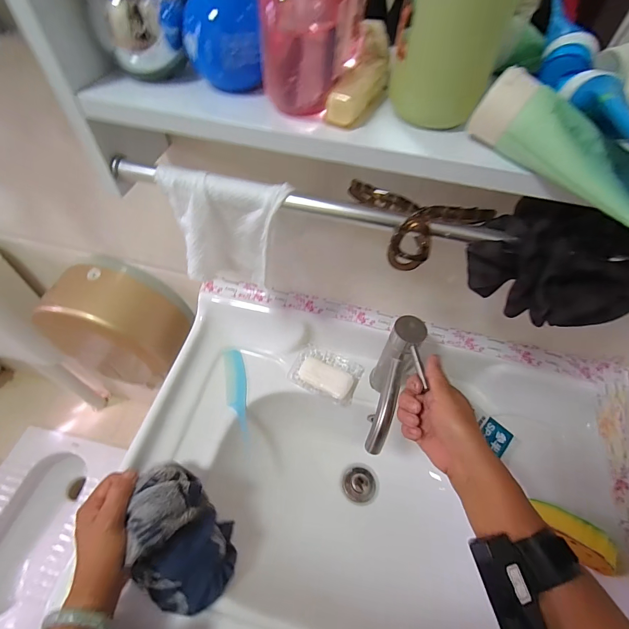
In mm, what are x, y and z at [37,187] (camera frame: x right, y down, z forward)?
(-475, -218, 591)

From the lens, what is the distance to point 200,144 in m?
0.407

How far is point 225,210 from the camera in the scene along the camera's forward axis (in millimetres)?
338

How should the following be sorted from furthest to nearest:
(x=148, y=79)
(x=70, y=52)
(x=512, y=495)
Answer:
(x=512, y=495), (x=148, y=79), (x=70, y=52)

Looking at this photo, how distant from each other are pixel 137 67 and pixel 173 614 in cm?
57.8

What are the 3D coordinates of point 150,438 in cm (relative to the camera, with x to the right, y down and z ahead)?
(-24.0, 18.3, 50.7)

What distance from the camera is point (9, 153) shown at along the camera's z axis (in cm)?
52.9

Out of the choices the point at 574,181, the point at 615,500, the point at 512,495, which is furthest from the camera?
the point at 615,500

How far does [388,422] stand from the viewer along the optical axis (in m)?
0.455

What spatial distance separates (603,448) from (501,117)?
1.783ft

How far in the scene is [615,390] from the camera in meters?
0.536

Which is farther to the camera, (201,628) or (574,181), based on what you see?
(201,628)

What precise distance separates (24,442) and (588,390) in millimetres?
1634

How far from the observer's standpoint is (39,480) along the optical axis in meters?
1.225

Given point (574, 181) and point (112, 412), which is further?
point (112, 412)

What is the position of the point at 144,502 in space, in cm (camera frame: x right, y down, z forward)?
(-19.2, 21.2, 39.0)

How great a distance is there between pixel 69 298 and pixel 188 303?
19.6 centimetres

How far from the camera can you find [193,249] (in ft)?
1.162

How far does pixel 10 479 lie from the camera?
1.180 meters

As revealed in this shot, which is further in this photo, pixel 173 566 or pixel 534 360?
pixel 534 360

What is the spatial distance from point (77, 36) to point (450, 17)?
271 millimetres

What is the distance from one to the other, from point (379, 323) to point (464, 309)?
13.6 centimetres

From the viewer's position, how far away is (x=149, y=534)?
376mm
